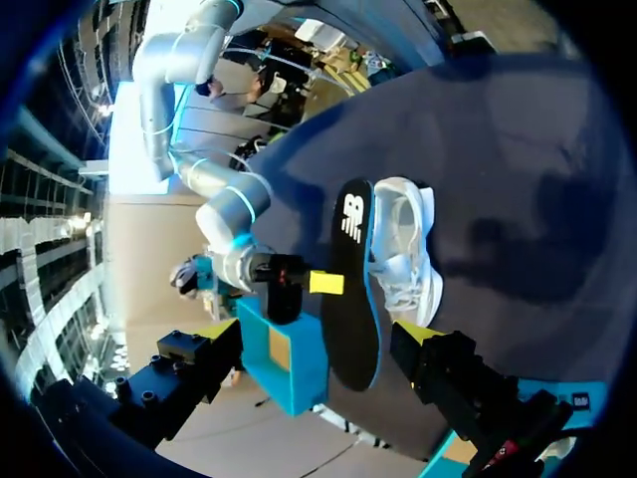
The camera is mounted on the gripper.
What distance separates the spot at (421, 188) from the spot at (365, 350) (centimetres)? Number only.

31.5

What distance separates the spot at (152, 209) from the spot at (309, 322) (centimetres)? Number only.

210.3

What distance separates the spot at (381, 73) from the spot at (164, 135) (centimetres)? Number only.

110.3

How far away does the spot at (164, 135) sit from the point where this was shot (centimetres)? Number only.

38.8

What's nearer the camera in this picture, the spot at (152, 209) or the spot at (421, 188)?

spot at (421, 188)

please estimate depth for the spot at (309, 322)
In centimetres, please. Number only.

57.2

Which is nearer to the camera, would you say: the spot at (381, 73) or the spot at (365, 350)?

spot at (365, 350)

